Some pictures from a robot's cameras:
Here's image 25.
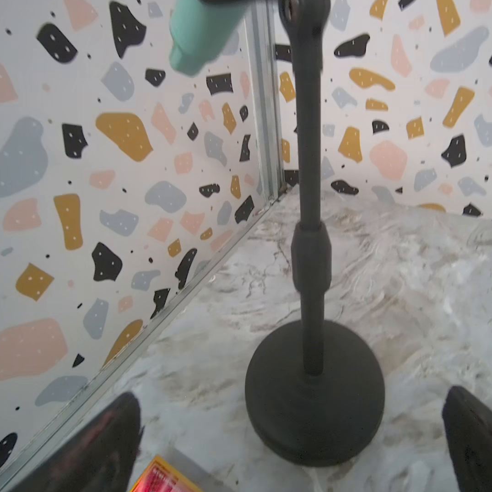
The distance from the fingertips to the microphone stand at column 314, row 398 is 6.2 in.
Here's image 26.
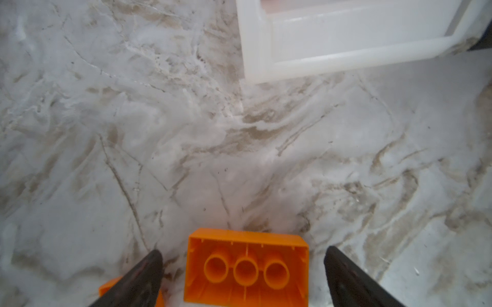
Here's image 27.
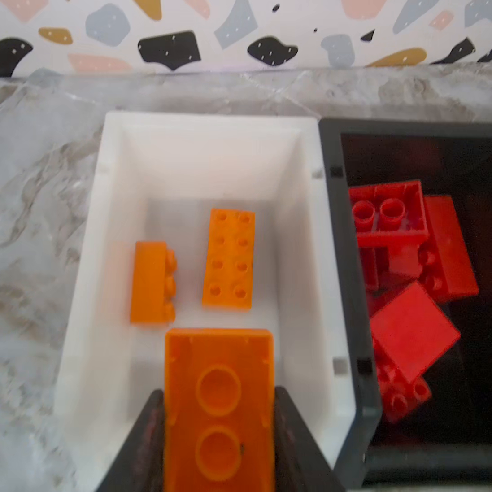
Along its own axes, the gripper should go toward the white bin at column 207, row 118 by 0.1 in left and 2.6 in up.
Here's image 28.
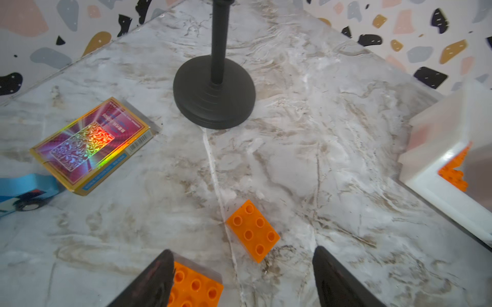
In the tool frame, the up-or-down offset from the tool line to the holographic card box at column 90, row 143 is 1.0 in up.
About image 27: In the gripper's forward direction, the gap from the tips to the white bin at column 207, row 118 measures 4.7 in.
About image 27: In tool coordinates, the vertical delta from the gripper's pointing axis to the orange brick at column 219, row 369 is 0.6 in up.
